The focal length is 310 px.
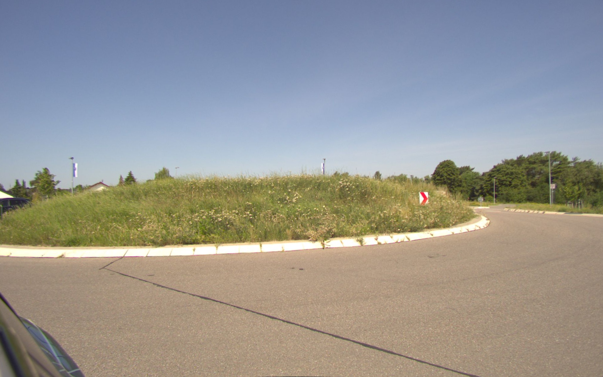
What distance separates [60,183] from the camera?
107ft

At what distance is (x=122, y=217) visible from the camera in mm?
9349

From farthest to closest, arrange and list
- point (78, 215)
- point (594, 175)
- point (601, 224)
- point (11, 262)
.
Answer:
1. point (594, 175)
2. point (601, 224)
3. point (78, 215)
4. point (11, 262)

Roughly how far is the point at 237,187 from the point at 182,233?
5.40 meters

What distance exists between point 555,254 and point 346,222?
4.74 metres

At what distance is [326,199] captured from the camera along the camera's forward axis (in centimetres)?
1102

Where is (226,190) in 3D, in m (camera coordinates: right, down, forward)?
(-2.68, 0.11, 11.92)

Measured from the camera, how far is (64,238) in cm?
803

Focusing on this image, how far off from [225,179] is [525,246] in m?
10.6

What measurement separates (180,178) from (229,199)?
5.71 m

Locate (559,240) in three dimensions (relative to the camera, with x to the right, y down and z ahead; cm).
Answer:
(695, 137, 828)

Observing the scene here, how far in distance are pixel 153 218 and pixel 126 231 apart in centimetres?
72

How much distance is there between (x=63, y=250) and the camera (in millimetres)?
7379

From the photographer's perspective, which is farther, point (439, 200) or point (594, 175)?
point (594, 175)

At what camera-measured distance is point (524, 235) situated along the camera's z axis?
30.4 feet

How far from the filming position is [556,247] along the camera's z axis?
7.43 meters

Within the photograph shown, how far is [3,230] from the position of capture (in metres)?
10.4

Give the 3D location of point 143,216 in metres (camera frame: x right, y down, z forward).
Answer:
(-4.22, 0.78, 8.62)

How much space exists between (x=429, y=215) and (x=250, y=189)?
22.4 feet

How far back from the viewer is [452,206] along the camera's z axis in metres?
10.5

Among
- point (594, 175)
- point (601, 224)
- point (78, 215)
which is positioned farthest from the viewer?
point (594, 175)

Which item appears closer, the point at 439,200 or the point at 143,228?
the point at 143,228

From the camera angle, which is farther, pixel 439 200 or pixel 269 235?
pixel 439 200
